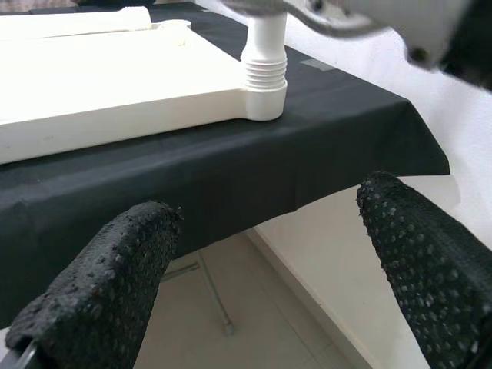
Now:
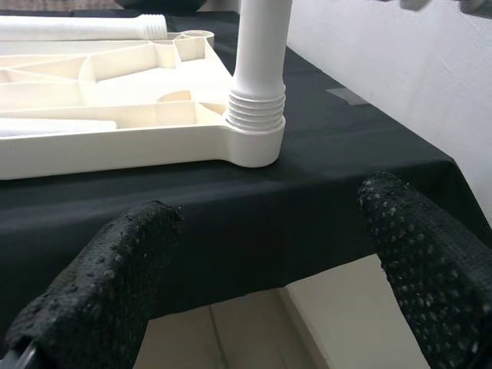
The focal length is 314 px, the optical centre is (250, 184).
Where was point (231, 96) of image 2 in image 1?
[246, 63]
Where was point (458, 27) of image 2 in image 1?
out of view
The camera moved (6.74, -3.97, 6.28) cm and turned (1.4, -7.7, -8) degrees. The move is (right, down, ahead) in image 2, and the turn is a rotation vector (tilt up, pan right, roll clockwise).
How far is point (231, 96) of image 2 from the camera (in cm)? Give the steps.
Match in image 1: (246, 63)
Lens distortion: small
With the camera's turn undone = (246, 63) rotated by (-1.4, 7.7, 8) degrees = (305, 74)
Parallax in x = 305 − 231 = 74 px
Pixels from centre = 305 − 250 = 55 px
Depth = (focal length × move right − pixels from centre × move ahead) ÷ parallax = (314 × 6.74 − 55 × 6.28) ÷ 74 = (2116.36 − 345.4) ÷ 74 = 1770.96 ÷ 74 = 23.9 cm
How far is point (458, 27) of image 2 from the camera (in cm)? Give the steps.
Match in image 1: out of view, so can't triangulate
Estimated depth ≈ 33.4 cm
